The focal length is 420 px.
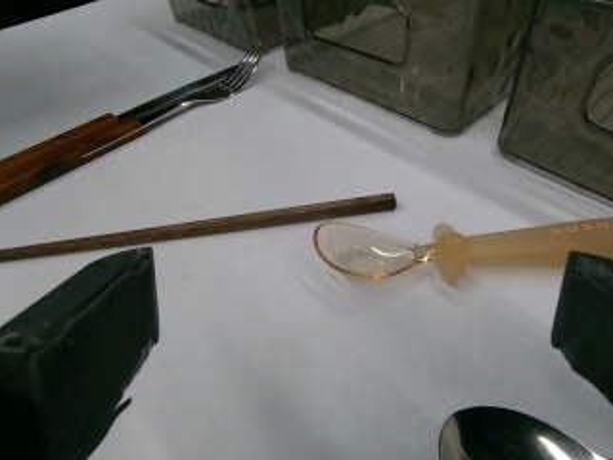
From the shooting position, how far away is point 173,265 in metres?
0.189

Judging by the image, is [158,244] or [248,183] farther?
[248,183]

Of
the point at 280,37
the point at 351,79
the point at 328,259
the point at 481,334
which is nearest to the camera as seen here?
the point at 481,334

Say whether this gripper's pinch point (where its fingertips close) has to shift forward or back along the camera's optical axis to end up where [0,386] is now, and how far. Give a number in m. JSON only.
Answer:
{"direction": "back", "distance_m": 0.060}

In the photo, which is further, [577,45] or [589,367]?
[577,45]

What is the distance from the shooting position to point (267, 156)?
0.776ft

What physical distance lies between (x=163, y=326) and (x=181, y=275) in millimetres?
26

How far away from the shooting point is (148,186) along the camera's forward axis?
23.1cm

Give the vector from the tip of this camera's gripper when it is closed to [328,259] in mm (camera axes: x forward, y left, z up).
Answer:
(66, 1, -6)

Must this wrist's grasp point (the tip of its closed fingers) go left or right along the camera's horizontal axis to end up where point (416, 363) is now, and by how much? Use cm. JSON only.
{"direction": "right", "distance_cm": 2.8}

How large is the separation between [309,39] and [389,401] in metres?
0.225

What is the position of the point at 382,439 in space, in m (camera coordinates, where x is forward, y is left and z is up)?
(0.127, -0.023, -0.064)

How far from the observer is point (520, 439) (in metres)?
0.109

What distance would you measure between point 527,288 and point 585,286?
91 millimetres

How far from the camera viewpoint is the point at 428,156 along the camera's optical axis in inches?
8.58

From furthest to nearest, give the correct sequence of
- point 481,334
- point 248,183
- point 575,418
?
1. point 248,183
2. point 481,334
3. point 575,418

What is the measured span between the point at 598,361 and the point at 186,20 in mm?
420

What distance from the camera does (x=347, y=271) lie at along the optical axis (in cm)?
17.2

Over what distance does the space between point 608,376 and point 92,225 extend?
219 mm

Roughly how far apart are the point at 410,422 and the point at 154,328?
0.089 meters

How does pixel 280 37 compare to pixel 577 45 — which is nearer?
pixel 577 45

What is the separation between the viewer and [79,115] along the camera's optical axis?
0.300m

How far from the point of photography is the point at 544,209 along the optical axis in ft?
0.598

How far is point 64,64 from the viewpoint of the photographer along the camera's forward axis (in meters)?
0.372

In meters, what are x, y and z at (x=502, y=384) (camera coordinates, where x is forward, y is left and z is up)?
(0.133, -0.064, -0.050)

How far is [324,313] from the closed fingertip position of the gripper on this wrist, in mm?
55

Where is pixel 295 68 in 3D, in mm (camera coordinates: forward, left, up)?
(297, 7, 116)
